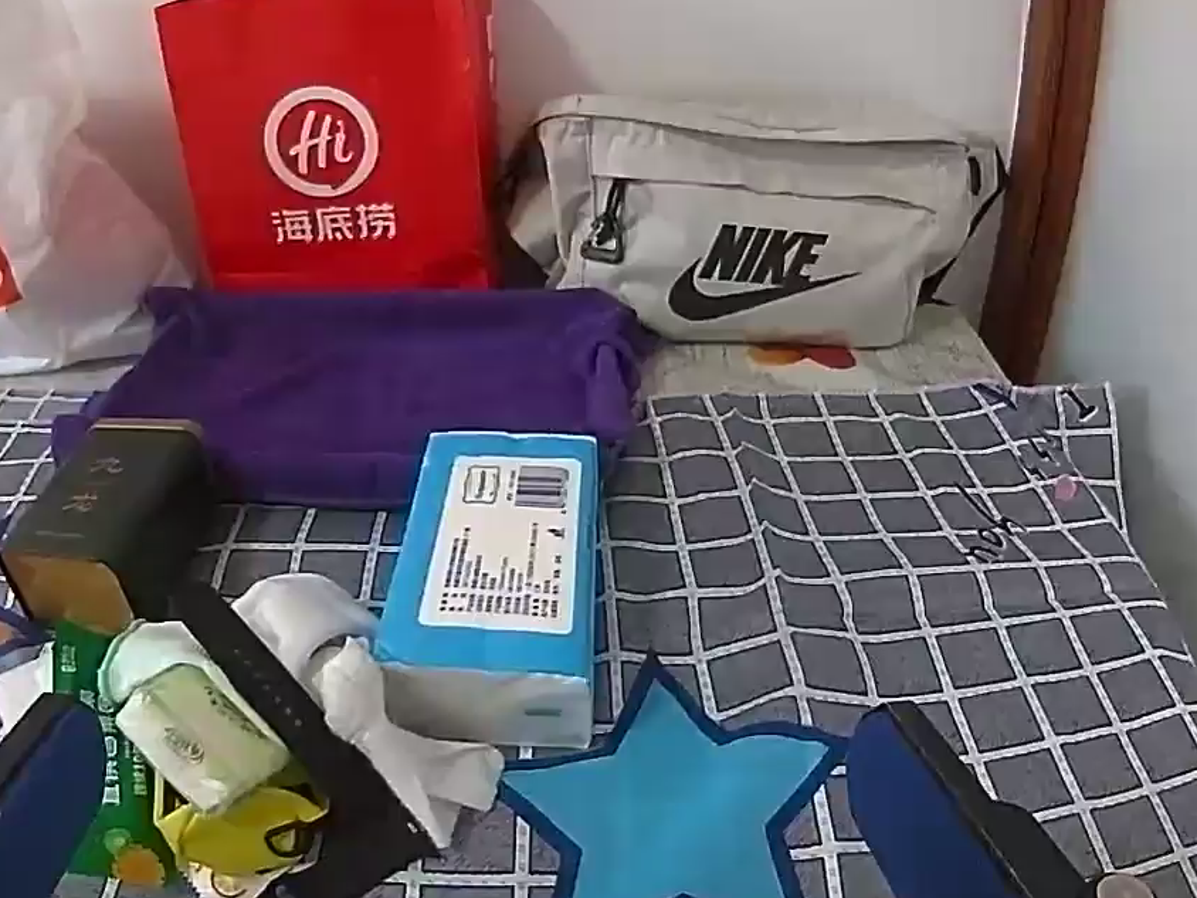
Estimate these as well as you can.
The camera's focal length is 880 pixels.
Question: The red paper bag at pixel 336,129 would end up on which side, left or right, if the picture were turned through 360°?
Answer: left

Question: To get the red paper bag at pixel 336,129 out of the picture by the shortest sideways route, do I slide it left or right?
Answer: left

